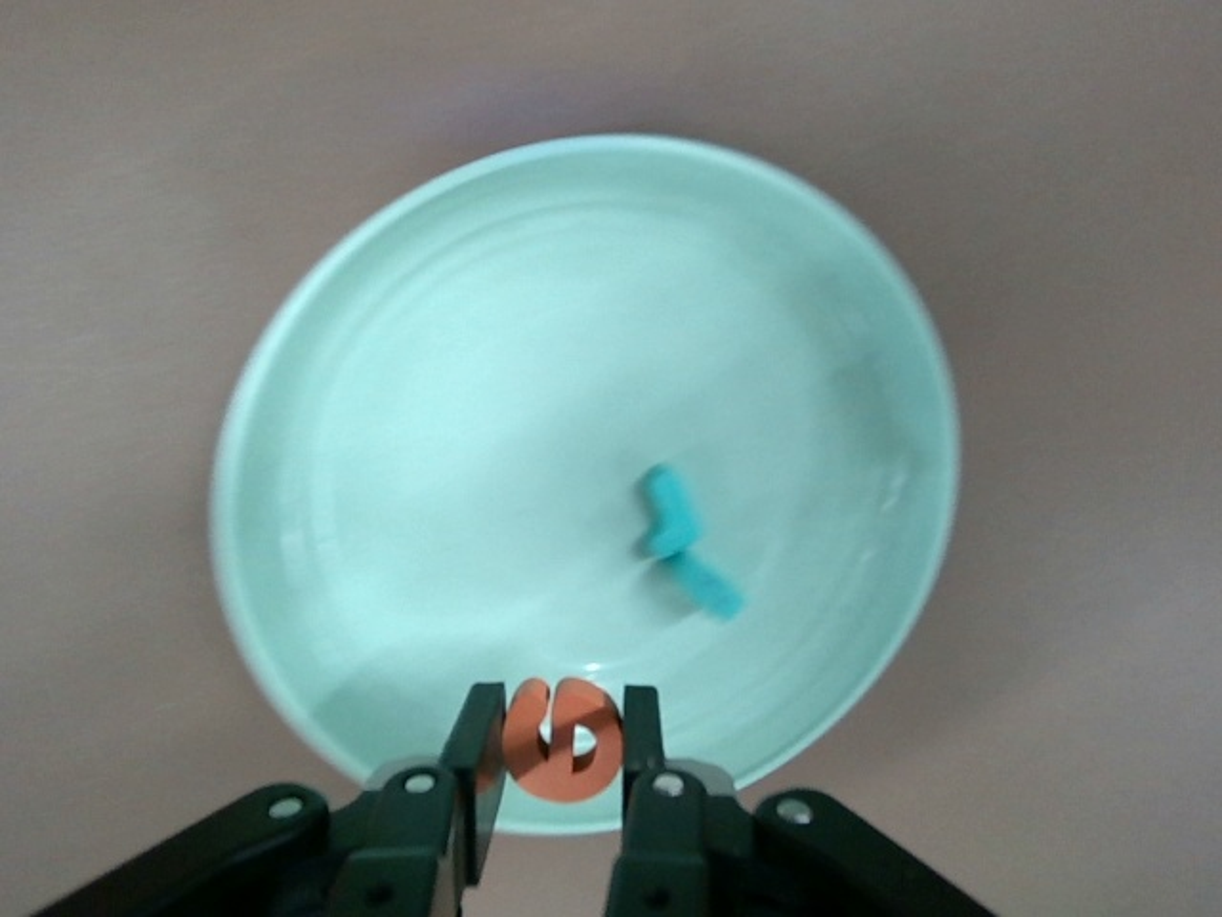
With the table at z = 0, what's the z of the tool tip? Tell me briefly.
The tool tip's height over the table is 2.7 in.
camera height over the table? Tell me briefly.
The camera is 7.9 in above the table.
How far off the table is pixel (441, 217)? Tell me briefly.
Relative to the table, the height of pixel (441, 217) is 0.6 in.
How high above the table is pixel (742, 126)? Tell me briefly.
Pixel (742, 126) is 0.0 in above the table.
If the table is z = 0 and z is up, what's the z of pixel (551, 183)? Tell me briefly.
Pixel (551, 183) is 0.6 in above the table.
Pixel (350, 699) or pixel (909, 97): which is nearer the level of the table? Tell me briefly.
Of pixel (350, 699) and pixel (909, 97), pixel (909, 97) is lower.
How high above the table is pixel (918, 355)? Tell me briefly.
Measured up from the table, pixel (918, 355) is at 1.0 in.
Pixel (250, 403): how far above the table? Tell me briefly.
Pixel (250, 403) is 1.0 in above the table.
